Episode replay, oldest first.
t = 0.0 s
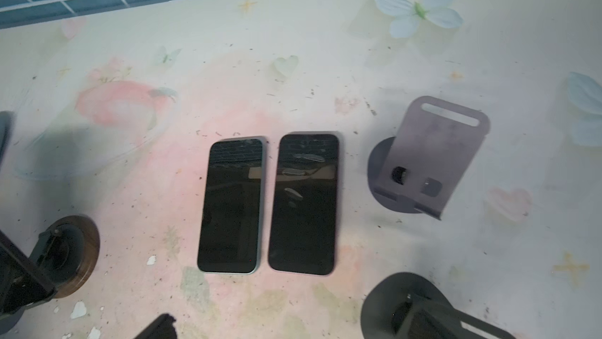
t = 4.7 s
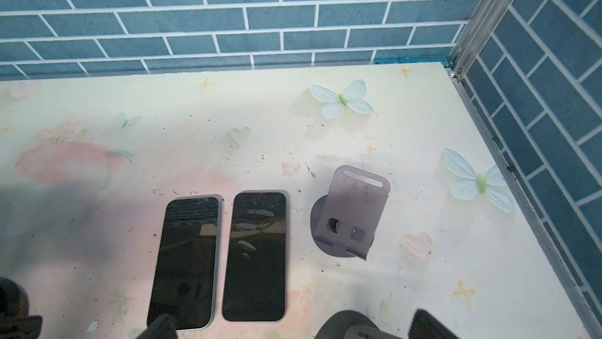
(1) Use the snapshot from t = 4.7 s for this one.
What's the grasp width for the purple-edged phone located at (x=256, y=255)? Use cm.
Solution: 7.1 cm.
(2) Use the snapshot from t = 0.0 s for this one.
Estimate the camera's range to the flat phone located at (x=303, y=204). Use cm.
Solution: 26.3 cm.
